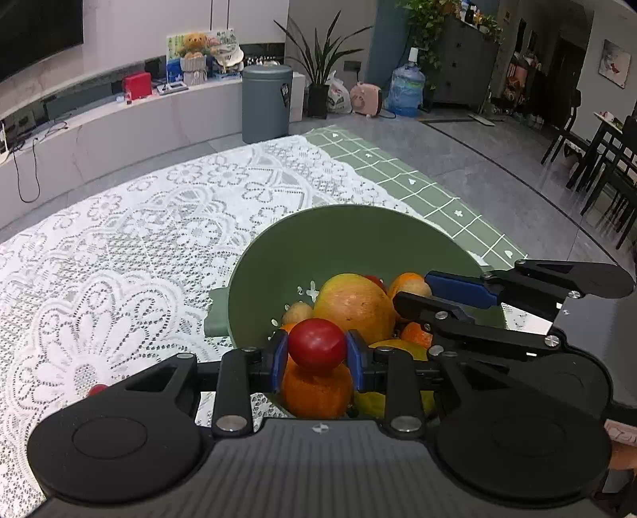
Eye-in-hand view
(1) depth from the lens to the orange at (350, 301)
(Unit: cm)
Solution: 21.3 centimeters
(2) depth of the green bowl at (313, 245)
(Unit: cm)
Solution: 25.6 centimeters
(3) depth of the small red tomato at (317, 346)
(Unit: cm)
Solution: 13.9 centimeters
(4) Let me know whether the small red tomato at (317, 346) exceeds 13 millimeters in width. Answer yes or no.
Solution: yes
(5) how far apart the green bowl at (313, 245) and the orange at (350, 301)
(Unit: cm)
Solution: 6.7 centimeters
